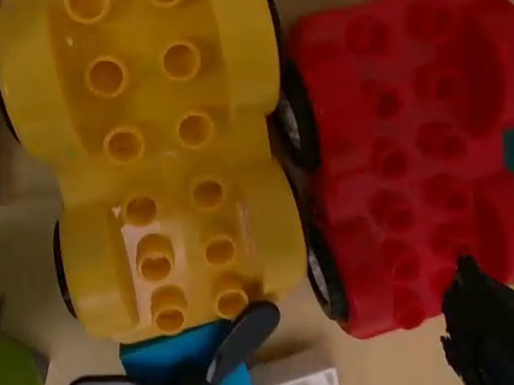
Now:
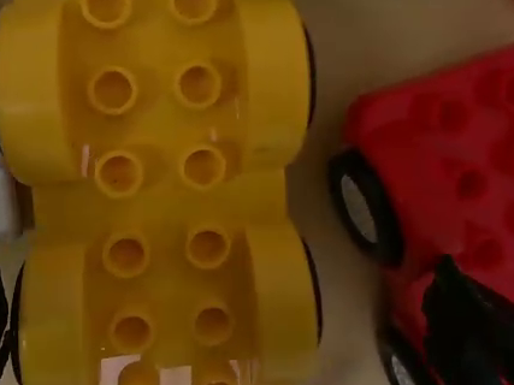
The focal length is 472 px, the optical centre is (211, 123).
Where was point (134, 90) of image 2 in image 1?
moved
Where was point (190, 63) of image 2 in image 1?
moved
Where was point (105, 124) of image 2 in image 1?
moved
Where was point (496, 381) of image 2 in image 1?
on the gripper
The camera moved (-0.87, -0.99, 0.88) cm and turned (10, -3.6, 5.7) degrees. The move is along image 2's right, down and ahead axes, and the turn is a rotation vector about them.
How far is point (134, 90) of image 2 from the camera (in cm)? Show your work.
In image 1: it moved, so can't triangulate
Depth by eye ≈ 7.6 cm
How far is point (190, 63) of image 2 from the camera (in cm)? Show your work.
In image 1: it moved, so can't triangulate
Depth by eye ≈ 7.8 cm
